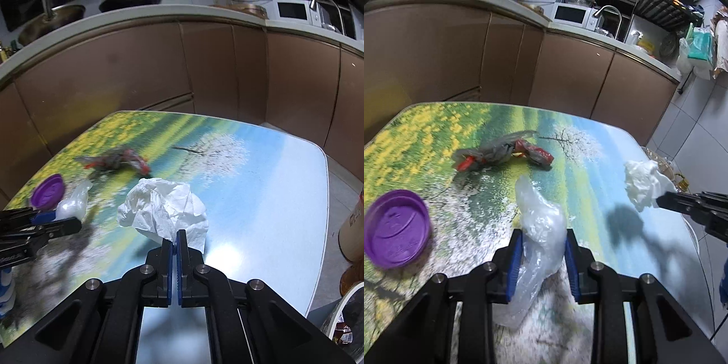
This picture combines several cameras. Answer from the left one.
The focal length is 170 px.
(1) Tell me which of the point at (213,74) and the glossy table located at (269,196) sits nearer to the lens.
Solution: The glossy table located at (269,196)
(2) Depth check: is the point at (198,310) in front of the point at (114,178) from the camera's point of view?
Solution: Yes
(3) So how far away from us is the point at (114,202) in this picture (mm)?
Solution: 225 millimeters
(4) Between the point at (186,80) and the point at (202,323), which is further from where the shot was taken?
Solution: The point at (186,80)
(5) Please determine how far apart the point at (114,202) and the glossy table located at (269,196) are. Use mm.
Solution: 202 millimeters
